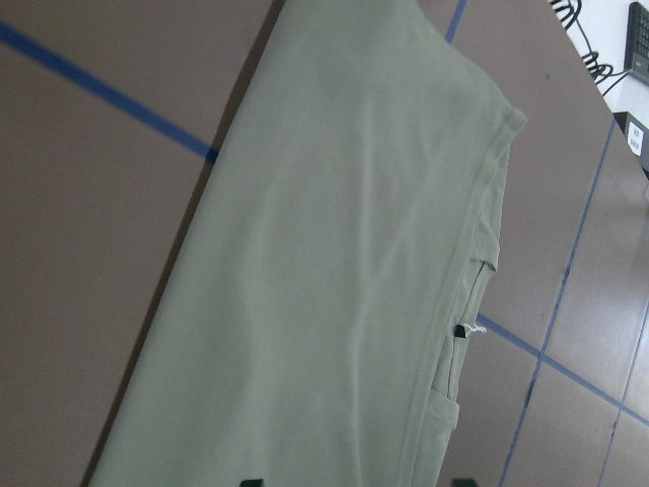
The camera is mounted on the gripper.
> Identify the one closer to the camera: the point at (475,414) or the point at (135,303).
the point at (135,303)
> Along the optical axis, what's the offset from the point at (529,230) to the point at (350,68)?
-22.3 cm
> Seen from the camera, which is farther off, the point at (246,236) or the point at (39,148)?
the point at (246,236)
